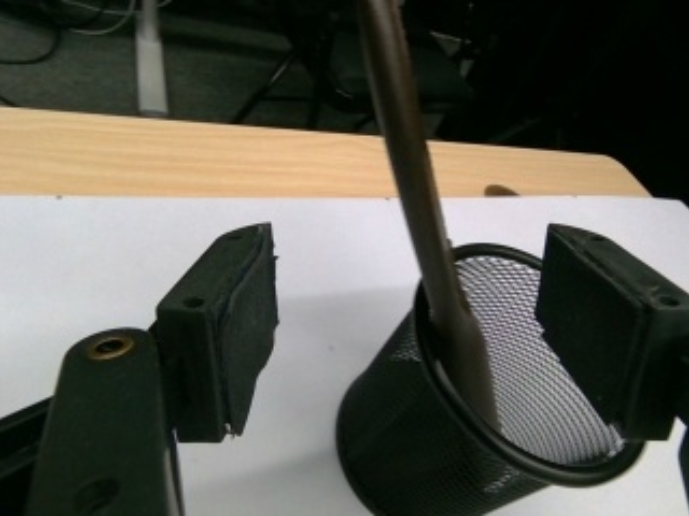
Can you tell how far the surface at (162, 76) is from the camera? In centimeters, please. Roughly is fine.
About 135 centimeters from the camera.
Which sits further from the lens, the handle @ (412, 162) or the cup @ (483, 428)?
The cup lies farther out.
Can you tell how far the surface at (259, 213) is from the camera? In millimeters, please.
291 millimeters from the camera.
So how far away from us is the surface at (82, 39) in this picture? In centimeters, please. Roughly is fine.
About 139 centimeters.
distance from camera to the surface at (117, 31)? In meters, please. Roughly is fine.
The depth is 1.47 meters.
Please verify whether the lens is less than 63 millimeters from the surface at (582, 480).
no
